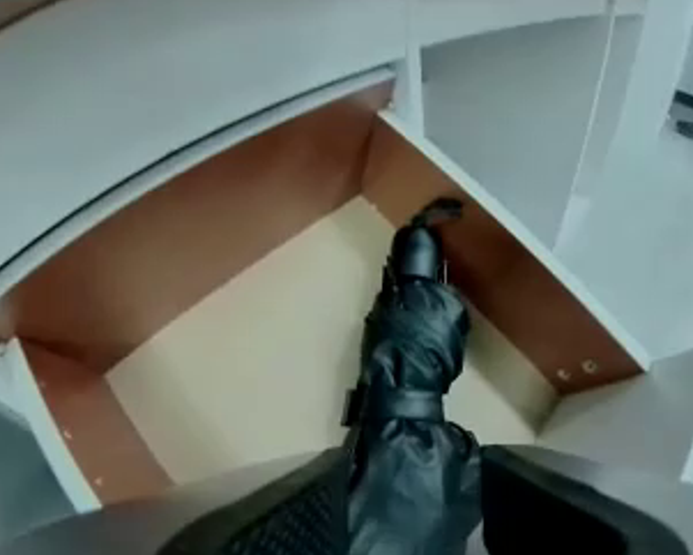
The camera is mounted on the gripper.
**Question:** Any idea how far point <507, 100> is from the open drawer at <210, 376>?
1: 234.7 cm
2: 130.9 cm
3: 420.9 cm
4: 73.0 cm
**Answer:** 4

**Question:** How far from the camera would you say the umbrella at <410, 385> is?
1: 11.3 cm
2: 35.1 cm
3: 62.0 cm
4: 19.9 cm
**Answer:** 4

**Question:** How far away does the open drawer at <210, 376> sit from the point where this was shot?
1: 24.8 cm
2: 16.1 cm
3: 38.2 cm
**Answer:** 1

**Question:** Give me the direct distance from point <659, 330> to point <682, 178>.
1: 62.0 cm
2: 89.4 cm
3: 43.0 cm
**Answer:** 2

